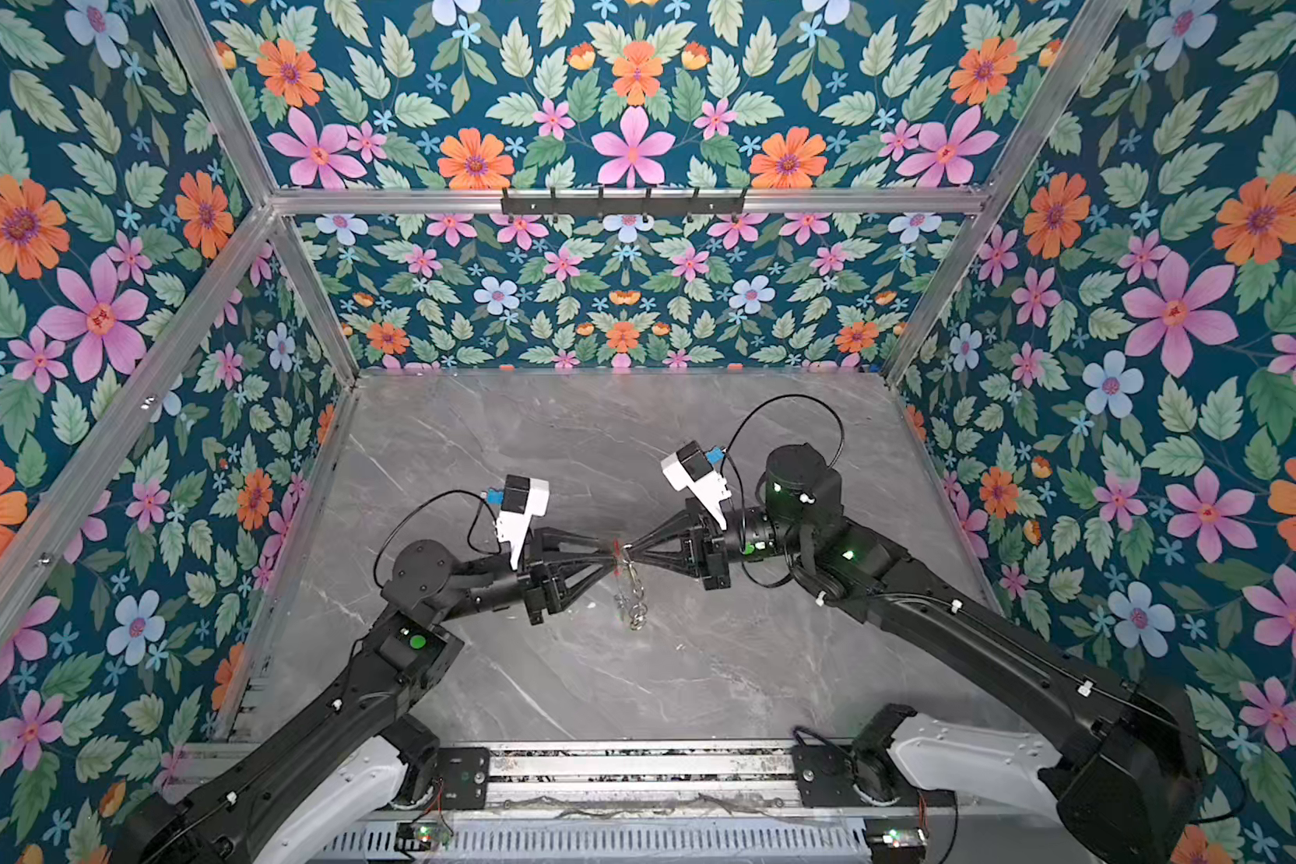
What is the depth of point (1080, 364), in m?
0.804
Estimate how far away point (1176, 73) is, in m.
0.666
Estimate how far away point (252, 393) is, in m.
0.946
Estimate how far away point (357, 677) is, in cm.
53.8
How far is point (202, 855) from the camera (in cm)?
40.3
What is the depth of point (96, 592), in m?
0.657
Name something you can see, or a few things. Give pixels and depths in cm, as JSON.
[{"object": "aluminium base rail", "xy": [581, 777], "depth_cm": 76.8}, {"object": "white ventilation grille", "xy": [348, 844], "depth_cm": 71.5}, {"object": "black hook rail", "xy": [695, 205], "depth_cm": 93.8}]
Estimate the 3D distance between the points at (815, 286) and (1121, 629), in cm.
70.1
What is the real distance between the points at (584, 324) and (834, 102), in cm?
56.7
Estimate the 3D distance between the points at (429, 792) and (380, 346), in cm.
83.8
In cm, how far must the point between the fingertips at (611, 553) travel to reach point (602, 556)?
2.3
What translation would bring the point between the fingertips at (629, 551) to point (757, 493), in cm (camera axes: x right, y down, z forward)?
13.7, -6.7, -2.4
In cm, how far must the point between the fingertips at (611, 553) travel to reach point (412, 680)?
23.7
